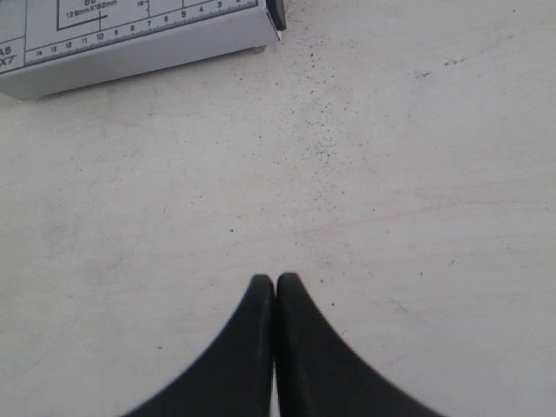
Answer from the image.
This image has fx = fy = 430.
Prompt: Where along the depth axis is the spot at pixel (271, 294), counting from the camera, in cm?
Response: The spot at pixel (271, 294) sits about 10.2 centimetres away.

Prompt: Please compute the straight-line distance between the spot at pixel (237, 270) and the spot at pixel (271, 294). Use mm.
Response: Looks like 129 millimetres.

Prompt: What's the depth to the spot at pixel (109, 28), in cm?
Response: About 23.3 centimetres from the camera.

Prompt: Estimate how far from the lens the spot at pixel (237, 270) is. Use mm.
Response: The camera is 228 millimetres from the spot at pixel (237, 270).

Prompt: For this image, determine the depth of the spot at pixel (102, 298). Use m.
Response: I'd say 0.247 metres.

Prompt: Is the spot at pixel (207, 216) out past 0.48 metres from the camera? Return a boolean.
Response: false

